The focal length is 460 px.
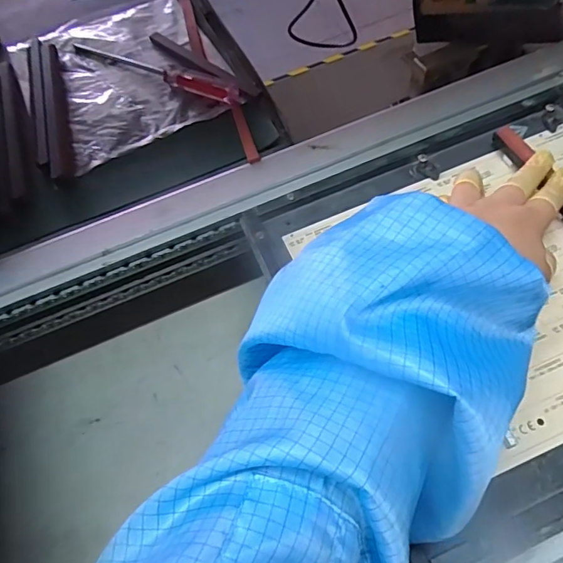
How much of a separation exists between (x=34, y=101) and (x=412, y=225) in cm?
43.4

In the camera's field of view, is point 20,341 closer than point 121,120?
Yes

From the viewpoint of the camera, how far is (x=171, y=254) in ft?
1.248

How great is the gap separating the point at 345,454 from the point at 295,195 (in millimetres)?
248

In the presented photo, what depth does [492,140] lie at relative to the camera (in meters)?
0.385

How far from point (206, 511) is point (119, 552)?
0.036 metres

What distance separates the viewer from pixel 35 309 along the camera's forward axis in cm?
36.7

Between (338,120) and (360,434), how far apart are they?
0.520 metres

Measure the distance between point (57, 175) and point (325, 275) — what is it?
12.55 inches

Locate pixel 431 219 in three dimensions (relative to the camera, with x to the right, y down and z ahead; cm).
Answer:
(6.8, -2.8, 20.9)

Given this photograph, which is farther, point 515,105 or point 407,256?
point 515,105

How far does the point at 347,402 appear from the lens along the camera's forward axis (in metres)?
0.181

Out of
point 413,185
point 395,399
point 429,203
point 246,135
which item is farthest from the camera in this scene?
point 246,135

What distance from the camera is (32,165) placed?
419mm

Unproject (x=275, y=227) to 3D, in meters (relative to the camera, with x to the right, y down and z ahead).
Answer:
(-0.005, -0.043, 0.369)

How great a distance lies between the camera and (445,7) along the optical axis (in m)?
0.512

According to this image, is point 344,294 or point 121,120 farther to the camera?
point 121,120

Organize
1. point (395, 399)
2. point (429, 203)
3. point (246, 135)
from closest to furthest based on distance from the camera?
point (395, 399) → point (429, 203) → point (246, 135)

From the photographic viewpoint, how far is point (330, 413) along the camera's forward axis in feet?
0.575

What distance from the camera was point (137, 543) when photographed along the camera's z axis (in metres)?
0.166

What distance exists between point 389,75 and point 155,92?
32.2 cm

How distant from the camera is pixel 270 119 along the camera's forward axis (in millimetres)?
425

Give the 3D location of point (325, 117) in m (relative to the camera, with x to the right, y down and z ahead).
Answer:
(0.058, -0.214, 0.603)
